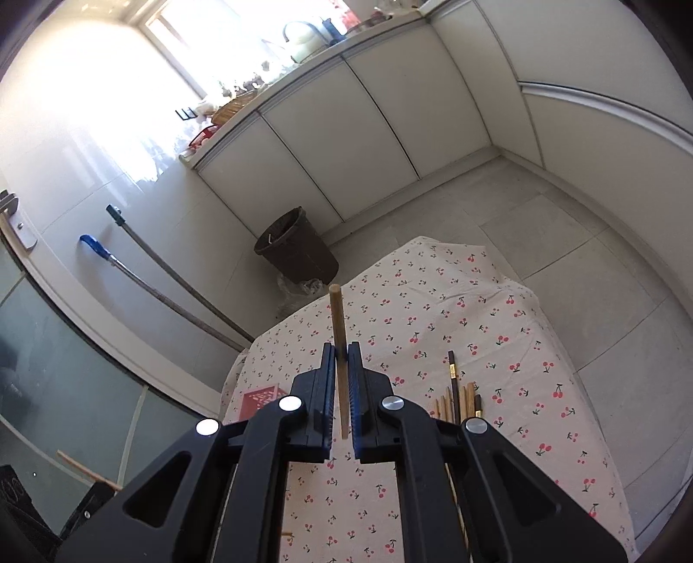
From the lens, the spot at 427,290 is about 42.1cm away.
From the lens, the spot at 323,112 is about 89.4cm away.
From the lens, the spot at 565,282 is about 50.3cm away.
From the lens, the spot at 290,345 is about 53.5cm away.
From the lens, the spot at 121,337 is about 40.2cm away.
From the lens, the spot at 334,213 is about 120.1cm away.
